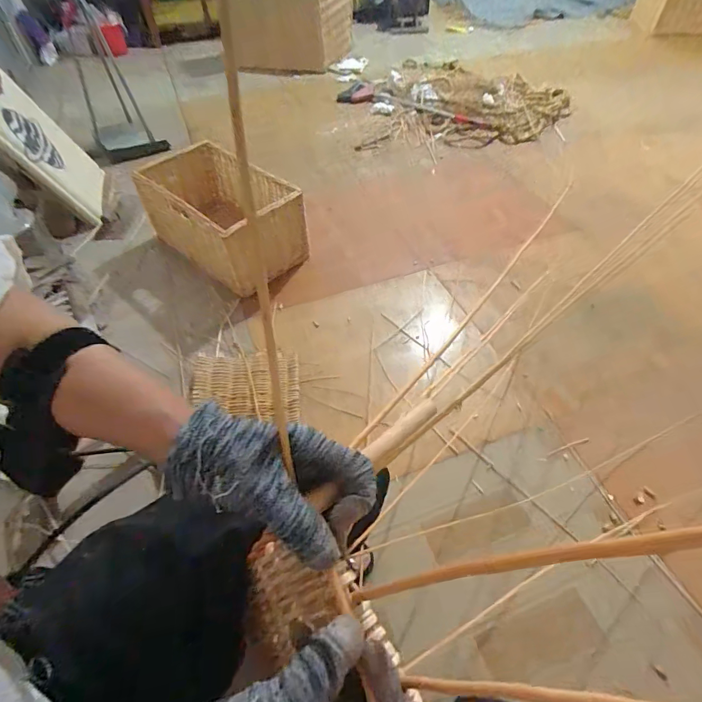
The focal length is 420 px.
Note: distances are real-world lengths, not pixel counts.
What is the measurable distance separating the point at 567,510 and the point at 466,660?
339 mm

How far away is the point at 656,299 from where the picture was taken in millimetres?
1263

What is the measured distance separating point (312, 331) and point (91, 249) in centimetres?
81.5

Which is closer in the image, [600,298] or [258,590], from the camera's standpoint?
[258,590]

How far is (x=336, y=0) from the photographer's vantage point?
2082 millimetres

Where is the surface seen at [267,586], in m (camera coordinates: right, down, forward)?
(-0.071, 0.200, 0.352)

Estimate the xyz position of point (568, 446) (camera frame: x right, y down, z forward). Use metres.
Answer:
(0.471, 0.206, 0.900)

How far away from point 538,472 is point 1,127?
162.3 centimetres

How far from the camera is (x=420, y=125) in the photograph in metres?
1.849

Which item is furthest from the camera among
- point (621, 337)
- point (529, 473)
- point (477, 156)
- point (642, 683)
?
point (477, 156)

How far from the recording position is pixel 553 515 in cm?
81.5

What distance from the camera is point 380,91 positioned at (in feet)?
6.522

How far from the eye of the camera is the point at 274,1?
201.6 cm

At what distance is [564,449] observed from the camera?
895 millimetres

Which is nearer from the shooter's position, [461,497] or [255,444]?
[255,444]

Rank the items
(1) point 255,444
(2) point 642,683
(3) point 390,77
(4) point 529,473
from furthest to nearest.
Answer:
(3) point 390,77 → (4) point 529,473 → (2) point 642,683 → (1) point 255,444

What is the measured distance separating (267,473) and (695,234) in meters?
1.724

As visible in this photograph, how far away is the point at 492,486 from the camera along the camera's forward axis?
0.865m

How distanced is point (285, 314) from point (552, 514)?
79.2 cm

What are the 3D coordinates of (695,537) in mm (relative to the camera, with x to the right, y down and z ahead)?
(411, 221, 495)

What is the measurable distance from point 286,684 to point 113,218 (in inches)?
60.92

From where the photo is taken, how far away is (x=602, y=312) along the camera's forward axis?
3.971 ft
